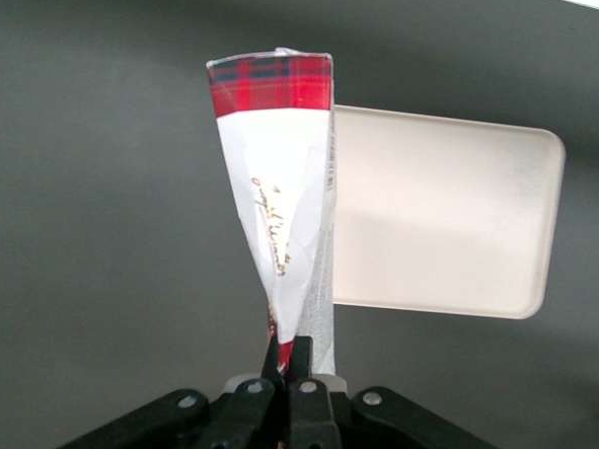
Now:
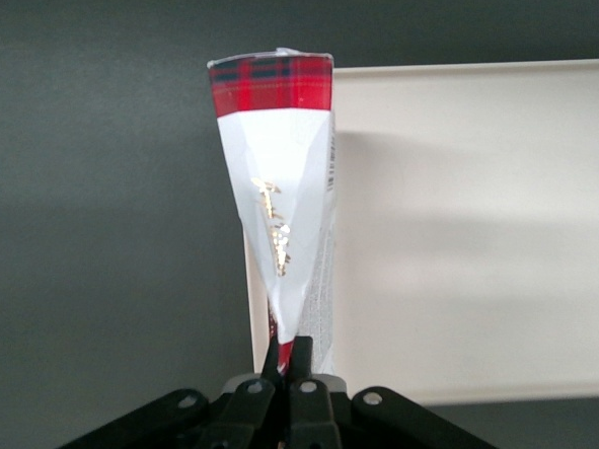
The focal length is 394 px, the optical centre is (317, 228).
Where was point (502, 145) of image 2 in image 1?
[431, 162]
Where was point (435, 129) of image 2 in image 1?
[395, 147]
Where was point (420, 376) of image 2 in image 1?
[371, 293]
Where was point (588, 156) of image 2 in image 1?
[477, 175]
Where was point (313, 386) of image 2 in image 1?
on the gripper
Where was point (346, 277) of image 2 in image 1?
[335, 224]
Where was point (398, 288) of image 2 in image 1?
[364, 236]
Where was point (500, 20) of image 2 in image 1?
[435, 96]
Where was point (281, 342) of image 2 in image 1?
moved
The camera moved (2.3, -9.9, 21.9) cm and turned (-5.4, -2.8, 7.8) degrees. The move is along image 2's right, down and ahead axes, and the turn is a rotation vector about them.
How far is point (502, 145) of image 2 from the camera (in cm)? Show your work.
Same point in image 1: (431, 162)
Lens distortion: small
Without the rotation = (431, 162) rotated by (5.4, 2.8, -7.8) degrees = (442, 105)
Shift in x = 442 - 502 = -60 px
Pixels from centre = 442 - 317 = 125 px
Depth = (focal length * move right - pixels from centre * move ahead) / shift = (394 * 2.3 - 125 * 21.9) / (-60) = (906.2 - 2737.5) / (-60) = -1831.3 / (-60) = 30.5 cm
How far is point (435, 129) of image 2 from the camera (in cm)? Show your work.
Same point in image 1: (395, 147)
Lens distortion: small
Without the rotation = (395, 147) rotated by (5.4, 2.8, -7.8) degrees = (403, 95)
Shift in y = 95 - 129 = -34 px
Pixels from centre = 95 - 228 = -133 px
Depth = (focal length * move down - pixels from centre * move ahead) / shift = (394 * (-9.9) - (-133) * 21.9) / (-34) = (-3900.6 - (-2912.7)) / (-34) = -987.9 / (-34) = 29.1 cm
